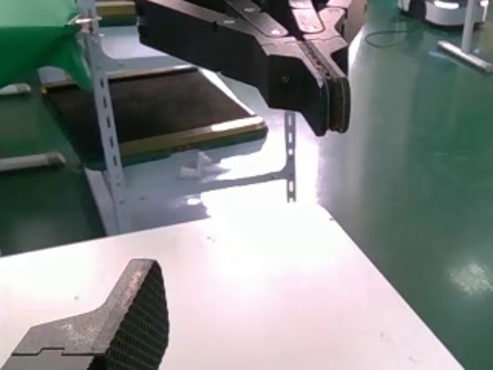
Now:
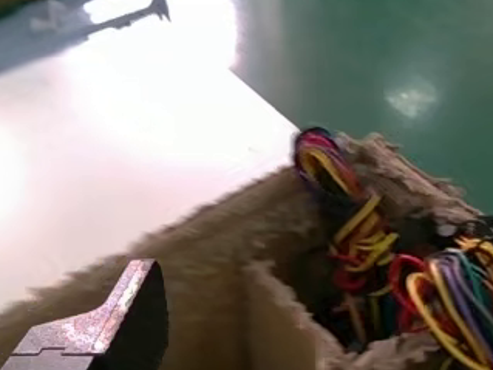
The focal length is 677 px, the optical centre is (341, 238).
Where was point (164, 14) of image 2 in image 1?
[291, 181]
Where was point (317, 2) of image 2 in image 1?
[415, 183]
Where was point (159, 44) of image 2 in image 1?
[312, 220]
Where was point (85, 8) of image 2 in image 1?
[225, 163]
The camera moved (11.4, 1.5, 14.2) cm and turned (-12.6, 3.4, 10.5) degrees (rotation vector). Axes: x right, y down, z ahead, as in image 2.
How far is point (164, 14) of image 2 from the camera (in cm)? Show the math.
In image 1: (291, 181)
Lens distortion: small
Without the rotation = (291, 181) rotated by (12.6, -3.4, -10.5) degrees = (223, 40)
Disparity in x = 223 - 164 = 59 px
Pixels from centre = 223 - 341 = -118 px
Depth = (focal length * move right - pixels from centre * move ahead) / disparity = (677 * 11.4 - (-118) * 14.2) / 59 = (7717.8 - (-1675.6)) / 59 = 9393.4 / 59 = 159.2 cm
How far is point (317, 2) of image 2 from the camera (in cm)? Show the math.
In image 1: (415, 183)
Lens distortion: small
Without the rotation = (415, 183) rotated by (12.6, -3.4, -10.5) degrees = (351, 20)
Disparity in x = 351 - 317 = 34 px
Pixels from centre = 351 - 341 = 10 px
Depth = (focal length * move right - pixels from centre * move ahead) / disparity = (677 * 11.4 - 10 * 14.2) / 34 = (7717.8 - 142) / 34 = 7575.8 / 34 = 222.8 cm
